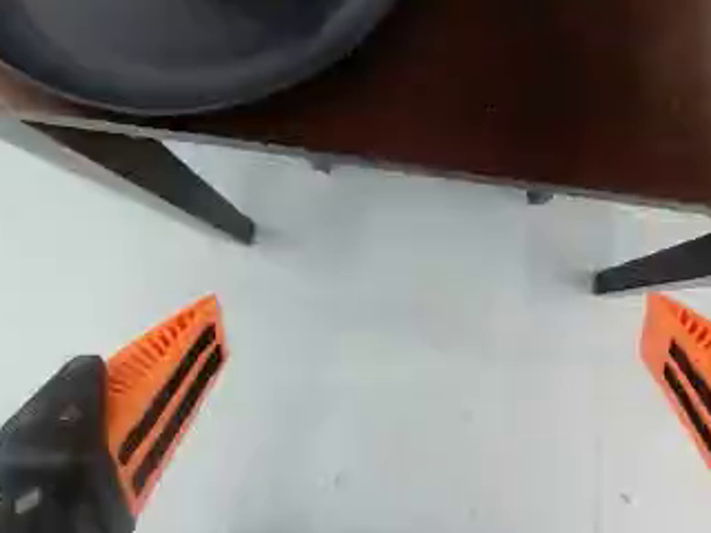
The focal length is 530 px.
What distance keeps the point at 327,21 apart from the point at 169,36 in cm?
7.9

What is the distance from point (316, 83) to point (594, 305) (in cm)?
78.0

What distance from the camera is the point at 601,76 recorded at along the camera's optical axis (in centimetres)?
26.2

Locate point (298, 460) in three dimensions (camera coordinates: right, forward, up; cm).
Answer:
(-8.3, 90.2, -30.4)

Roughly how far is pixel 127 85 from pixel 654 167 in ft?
0.877

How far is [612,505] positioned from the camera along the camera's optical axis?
34.24 inches

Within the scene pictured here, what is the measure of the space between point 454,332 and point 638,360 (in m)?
0.328

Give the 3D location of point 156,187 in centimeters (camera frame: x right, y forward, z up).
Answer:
(-20.3, 58.0, 8.5)

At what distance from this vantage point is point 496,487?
88.0 cm

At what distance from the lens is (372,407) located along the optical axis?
901mm

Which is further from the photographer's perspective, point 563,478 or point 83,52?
point 563,478

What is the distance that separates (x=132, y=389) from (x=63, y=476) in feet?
0.087

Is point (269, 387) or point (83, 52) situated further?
point (269, 387)

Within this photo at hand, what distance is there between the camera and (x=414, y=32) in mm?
270

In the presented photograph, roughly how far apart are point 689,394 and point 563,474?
834 millimetres

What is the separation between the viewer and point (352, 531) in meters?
0.888

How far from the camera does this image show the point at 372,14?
0.260 m

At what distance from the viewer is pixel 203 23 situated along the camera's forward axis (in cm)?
27.1

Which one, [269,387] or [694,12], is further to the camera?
[269,387]

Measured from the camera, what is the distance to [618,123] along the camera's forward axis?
258 millimetres

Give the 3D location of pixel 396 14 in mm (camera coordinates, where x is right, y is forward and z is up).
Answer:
(22, 272, 136)
